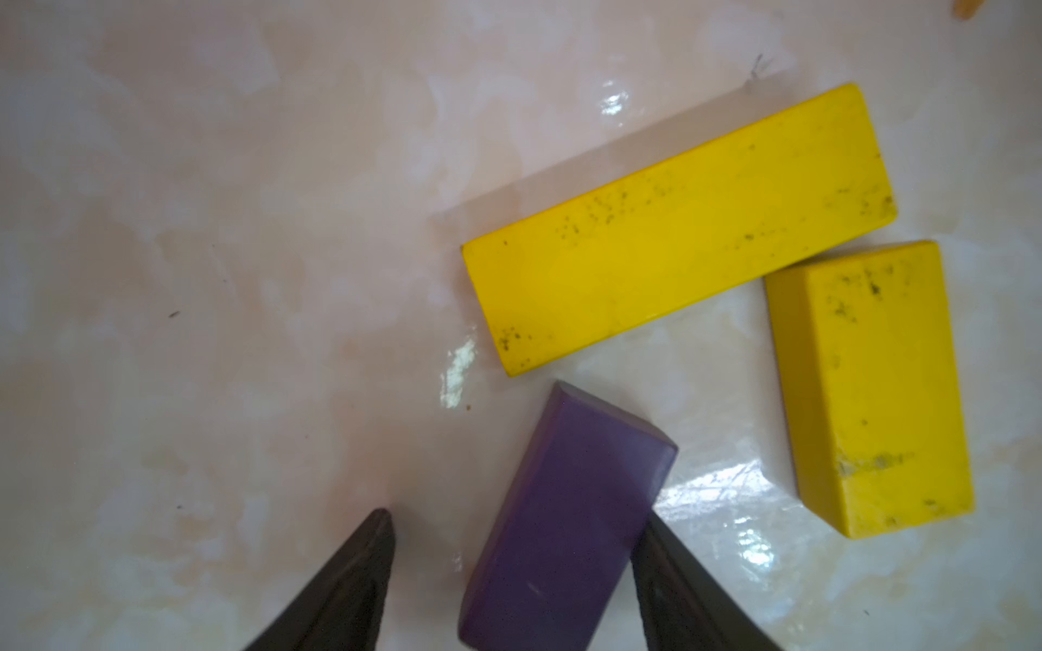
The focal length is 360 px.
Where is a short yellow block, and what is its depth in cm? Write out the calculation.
Pixel: (869, 388)
Opposite edges: (850, 255), (895, 531)
Span in pixels = √((895 - 850)² + (531 - 255)²) = 280 px
Real span ≈ 5.9 cm
Depth = focal length × real span / span in pixels = 360 × 5.9 / 280 = 7.6 cm
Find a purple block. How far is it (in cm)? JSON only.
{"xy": [569, 508], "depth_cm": 7.9}
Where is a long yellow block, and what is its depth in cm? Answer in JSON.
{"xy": [676, 225], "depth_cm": 7.7}
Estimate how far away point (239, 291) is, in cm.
9.3
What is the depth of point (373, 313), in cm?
9.3
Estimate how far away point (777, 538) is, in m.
0.097
